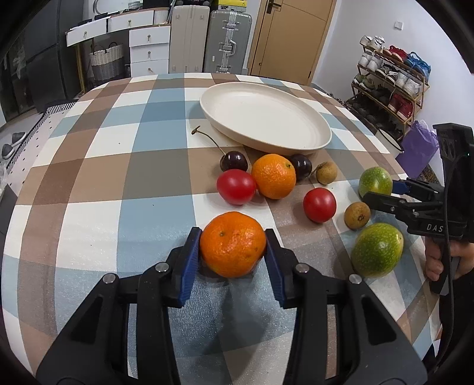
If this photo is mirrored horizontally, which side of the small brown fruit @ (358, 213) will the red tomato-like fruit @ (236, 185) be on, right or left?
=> Right.
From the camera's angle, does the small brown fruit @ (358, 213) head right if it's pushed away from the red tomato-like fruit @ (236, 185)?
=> Yes.
